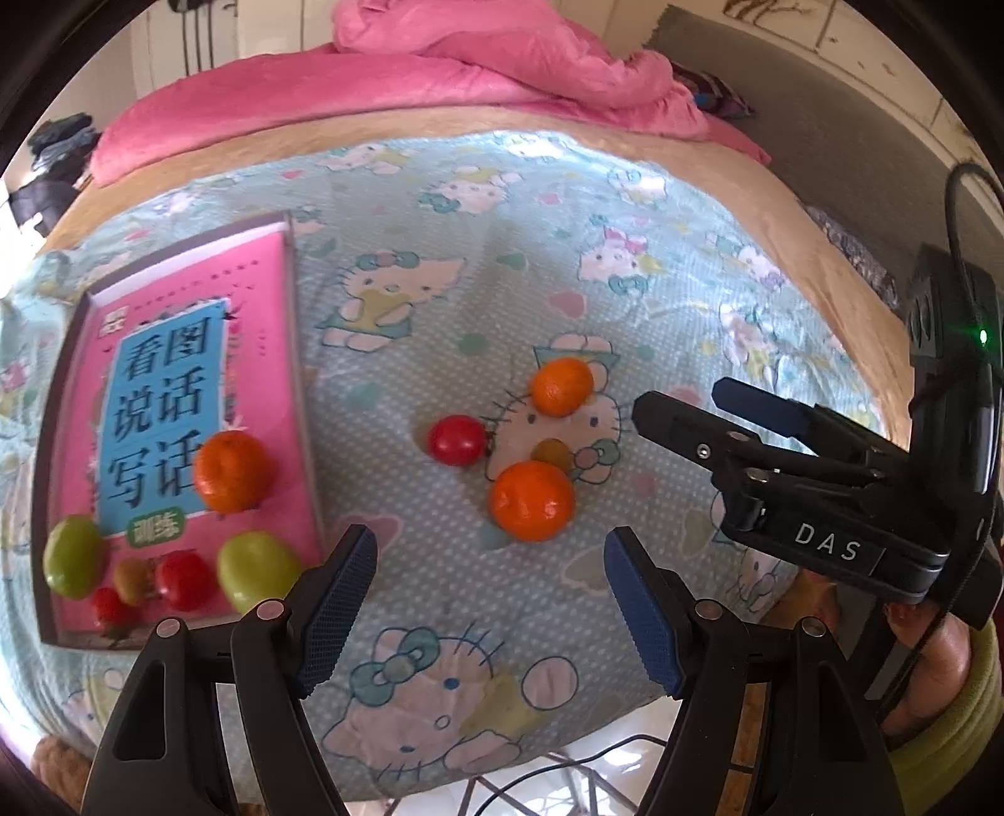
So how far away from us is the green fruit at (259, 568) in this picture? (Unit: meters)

Depth: 0.128 m.

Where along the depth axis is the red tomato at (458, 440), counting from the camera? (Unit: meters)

Close to 0.203 m.

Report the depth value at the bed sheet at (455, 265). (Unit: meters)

Approximately 0.291 m.

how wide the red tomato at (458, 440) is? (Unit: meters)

Roughly 0.031 m.

